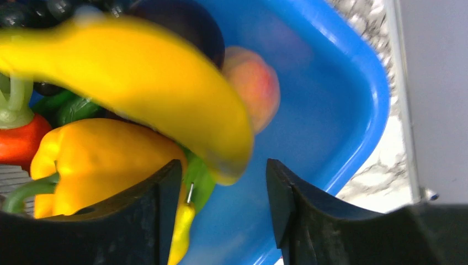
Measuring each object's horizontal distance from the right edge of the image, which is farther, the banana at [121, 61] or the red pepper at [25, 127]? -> the red pepper
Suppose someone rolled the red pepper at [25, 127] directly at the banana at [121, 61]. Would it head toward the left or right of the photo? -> right
